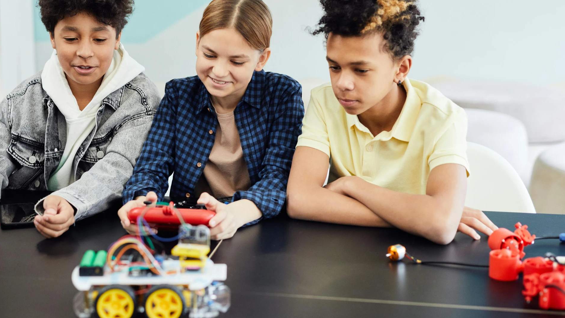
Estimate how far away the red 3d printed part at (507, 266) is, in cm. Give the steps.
Edge pixels: (488, 264), (522, 264)
Actual size ≈ 5.7 cm
Size in pixels = 522 - 488 = 34 px
Focal length ≈ 620 px
Distance = focal length × actual size / size in pixels = 620 × 5.7 / 34 = 103.9 cm
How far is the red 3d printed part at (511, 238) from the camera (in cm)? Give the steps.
Edge pixels: (493, 231), (533, 243)
Actual size ≈ 8.0 cm
Size in pixels = √((533 - 493)² + (243 - 231)²) = 42 px
Distance = focal length × actual size / size in pixels = 620 × 8.0 / 42 = 118.1 cm
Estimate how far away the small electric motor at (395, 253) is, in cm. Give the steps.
Edge pixels: (386, 254), (405, 253)
Actual size ≈ 3.5 cm
Size in pixels = √((405 - 386)² + (254 - 253)²) = 19 px
Distance = focal length × actual size / size in pixels = 620 × 3.5 / 19 = 114.2 cm
